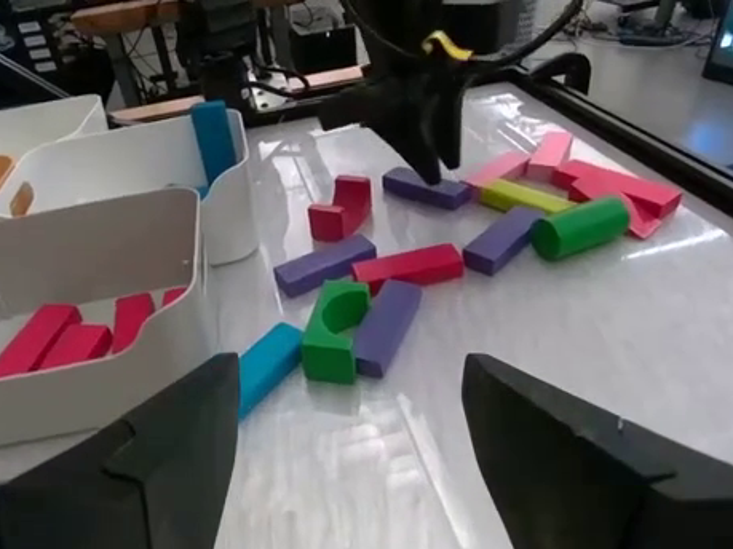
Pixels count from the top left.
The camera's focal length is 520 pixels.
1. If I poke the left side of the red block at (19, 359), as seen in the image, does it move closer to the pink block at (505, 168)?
yes
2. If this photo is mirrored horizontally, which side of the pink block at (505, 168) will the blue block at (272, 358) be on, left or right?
right
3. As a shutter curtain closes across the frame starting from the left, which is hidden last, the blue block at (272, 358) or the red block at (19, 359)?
the blue block
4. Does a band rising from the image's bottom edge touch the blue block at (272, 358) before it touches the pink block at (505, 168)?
yes
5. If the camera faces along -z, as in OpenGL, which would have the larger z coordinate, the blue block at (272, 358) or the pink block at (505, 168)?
the blue block
